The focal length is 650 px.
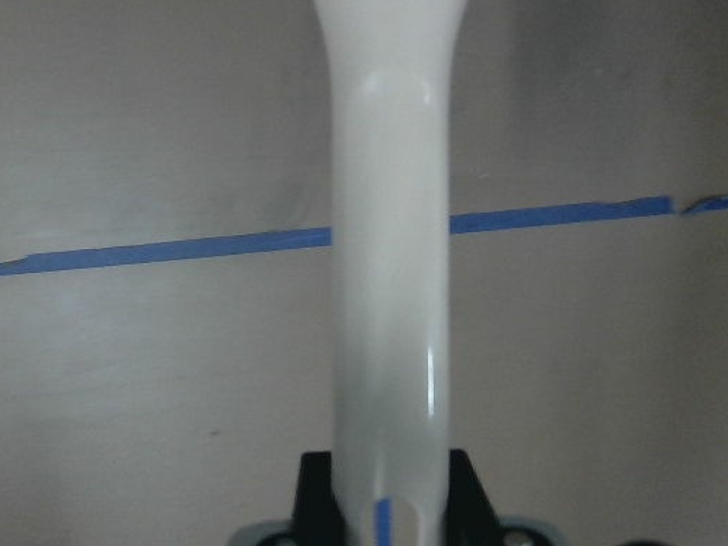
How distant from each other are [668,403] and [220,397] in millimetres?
255

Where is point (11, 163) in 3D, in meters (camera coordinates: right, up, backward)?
(-0.167, 0.052, -0.301)

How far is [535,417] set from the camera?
379mm

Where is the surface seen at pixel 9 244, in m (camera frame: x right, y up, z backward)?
(-0.175, 0.014, -0.315)

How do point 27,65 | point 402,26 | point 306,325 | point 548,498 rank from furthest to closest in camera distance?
point 548,498 > point 306,325 > point 27,65 > point 402,26

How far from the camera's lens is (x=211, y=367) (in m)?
0.350

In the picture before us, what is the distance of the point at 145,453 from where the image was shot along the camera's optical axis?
36.6cm

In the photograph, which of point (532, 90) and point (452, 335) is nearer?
point (532, 90)

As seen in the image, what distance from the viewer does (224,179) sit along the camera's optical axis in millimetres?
313

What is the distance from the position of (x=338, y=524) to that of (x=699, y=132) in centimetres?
28.5

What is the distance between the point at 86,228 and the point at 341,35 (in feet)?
0.772

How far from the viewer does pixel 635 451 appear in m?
0.394

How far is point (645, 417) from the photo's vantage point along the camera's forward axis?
38.6 cm

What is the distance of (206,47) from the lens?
0.290 m

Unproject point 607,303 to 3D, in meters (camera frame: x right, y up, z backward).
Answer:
(0.131, -0.016, -0.356)

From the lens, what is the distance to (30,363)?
340 millimetres

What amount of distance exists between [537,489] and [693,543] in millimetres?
117

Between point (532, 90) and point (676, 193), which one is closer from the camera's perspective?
point (532, 90)

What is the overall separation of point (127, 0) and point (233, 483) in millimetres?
263

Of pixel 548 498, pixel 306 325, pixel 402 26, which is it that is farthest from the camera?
pixel 548 498

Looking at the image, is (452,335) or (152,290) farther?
(452,335)

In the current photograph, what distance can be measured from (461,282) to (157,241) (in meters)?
0.157

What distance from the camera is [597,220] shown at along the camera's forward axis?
0.338 m
